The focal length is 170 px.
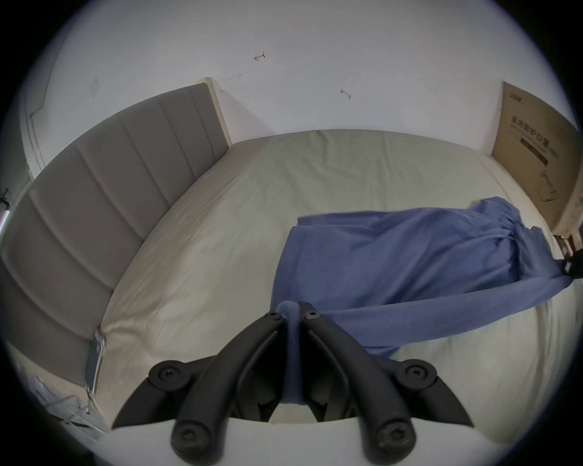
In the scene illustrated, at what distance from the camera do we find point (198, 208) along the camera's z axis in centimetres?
40.1

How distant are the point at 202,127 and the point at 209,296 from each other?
65.3 cm

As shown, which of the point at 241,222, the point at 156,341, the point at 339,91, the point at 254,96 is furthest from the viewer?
the point at 254,96

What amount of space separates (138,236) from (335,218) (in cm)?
49.1

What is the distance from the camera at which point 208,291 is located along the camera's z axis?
0.235 metres

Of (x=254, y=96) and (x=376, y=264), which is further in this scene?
(x=254, y=96)

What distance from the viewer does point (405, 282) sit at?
0.171 meters

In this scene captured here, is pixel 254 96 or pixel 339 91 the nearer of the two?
pixel 339 91

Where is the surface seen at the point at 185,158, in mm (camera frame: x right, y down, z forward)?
(-371, -263, 496)

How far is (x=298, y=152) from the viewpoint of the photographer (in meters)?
0.519

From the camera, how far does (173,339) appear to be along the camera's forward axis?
18.5cm

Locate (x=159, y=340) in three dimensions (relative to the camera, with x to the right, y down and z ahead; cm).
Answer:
(-20.5, 16.6, 18.2)

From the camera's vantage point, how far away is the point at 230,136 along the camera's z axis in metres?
0.767

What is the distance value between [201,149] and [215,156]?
0.090 m

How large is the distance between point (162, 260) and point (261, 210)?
240 mm

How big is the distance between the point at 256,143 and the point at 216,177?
285mm

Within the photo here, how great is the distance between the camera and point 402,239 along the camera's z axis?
206 mm

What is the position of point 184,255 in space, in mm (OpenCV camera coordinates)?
(-209, 42, 296)

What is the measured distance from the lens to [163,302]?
22.9cm

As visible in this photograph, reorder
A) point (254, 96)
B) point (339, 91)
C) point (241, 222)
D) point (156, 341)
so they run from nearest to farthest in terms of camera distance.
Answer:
point (156, 341) < point (241, 222) < point (339, 91) < point (254, 96)

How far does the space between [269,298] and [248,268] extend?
0.063m

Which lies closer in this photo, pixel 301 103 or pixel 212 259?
pixel 212 259

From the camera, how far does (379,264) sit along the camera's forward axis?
19.3 centimetres
